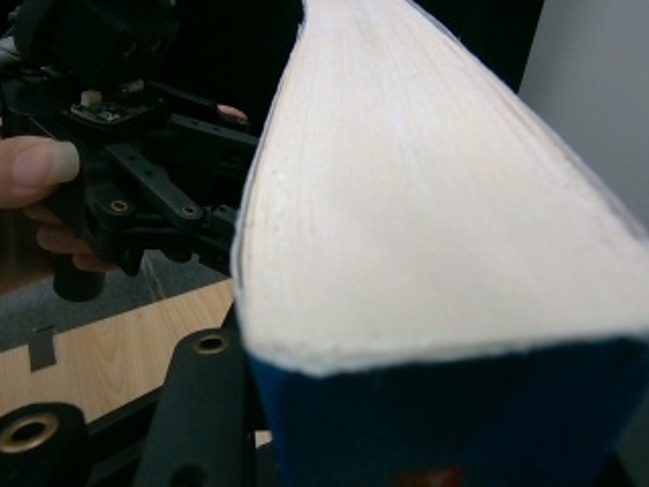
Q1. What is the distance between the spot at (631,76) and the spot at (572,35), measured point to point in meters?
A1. 0.23 m.

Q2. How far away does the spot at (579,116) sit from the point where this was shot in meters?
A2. 1.41 m.

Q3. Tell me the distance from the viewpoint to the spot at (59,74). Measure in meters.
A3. 0.17 m.

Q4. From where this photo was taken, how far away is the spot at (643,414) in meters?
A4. 0.06 m.

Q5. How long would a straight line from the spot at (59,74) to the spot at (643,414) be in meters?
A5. 0.20 m.

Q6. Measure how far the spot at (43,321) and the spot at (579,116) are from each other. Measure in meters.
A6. 1.77 m.

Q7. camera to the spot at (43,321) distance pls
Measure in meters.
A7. 1.30 m.

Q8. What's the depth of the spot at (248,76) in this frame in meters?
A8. 1.33 m.

